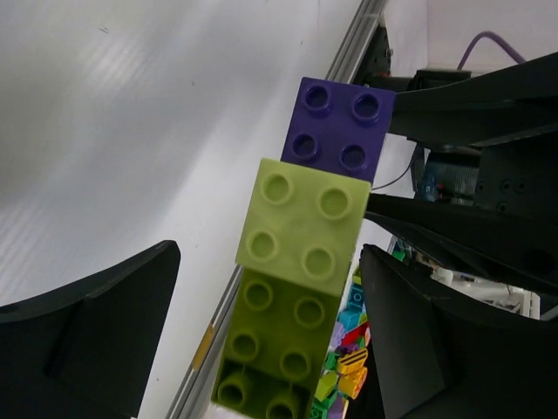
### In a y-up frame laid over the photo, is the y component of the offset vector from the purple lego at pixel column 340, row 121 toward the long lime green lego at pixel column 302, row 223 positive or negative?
Negative

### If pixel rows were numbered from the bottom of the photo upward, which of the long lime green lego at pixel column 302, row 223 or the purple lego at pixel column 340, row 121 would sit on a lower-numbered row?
The long lime green lego

